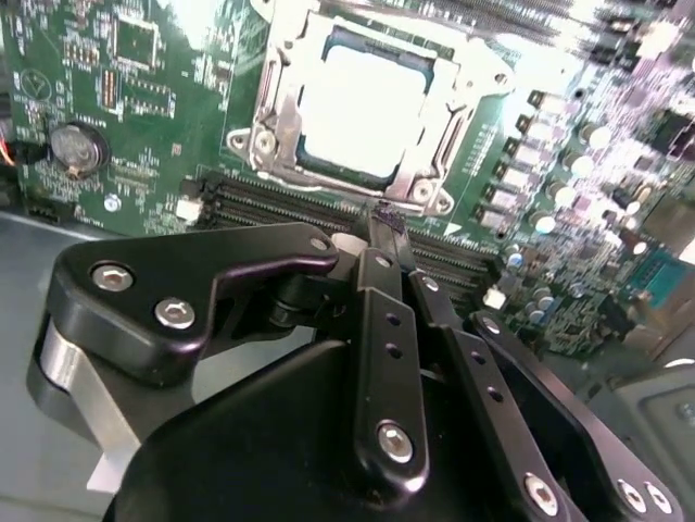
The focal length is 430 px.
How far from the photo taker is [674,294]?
0.641 ft

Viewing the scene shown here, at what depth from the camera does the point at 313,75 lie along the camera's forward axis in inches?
6.37

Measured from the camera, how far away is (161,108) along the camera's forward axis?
178mm

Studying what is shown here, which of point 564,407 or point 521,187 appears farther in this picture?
point 521,187

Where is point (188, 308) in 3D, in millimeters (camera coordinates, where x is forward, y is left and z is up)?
(74, 27, -9)

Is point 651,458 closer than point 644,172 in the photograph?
Yes

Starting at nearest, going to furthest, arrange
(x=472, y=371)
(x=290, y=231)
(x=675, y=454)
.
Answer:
(x=472, y=371) → (x=290, y=231) → (x=675, y=454)

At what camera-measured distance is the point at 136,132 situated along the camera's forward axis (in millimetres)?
184

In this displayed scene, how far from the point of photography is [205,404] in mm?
66

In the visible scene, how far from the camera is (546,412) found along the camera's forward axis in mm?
97

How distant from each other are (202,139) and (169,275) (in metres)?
0.122

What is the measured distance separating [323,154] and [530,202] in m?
0.095

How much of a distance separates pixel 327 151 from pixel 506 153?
75mm

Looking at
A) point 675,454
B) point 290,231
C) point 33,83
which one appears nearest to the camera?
point 290,231

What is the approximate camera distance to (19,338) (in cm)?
14.9

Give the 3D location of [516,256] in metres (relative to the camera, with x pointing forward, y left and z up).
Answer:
(0.197, -0.078, 0.001)

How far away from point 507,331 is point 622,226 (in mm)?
116

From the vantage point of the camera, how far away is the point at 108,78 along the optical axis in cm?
17.3

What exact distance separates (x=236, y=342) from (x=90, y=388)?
0.122 ft

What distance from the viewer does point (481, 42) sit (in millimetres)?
158

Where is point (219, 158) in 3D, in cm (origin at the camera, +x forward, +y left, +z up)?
(18.8, 5.5, 4.4)

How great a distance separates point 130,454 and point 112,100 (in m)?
0.162
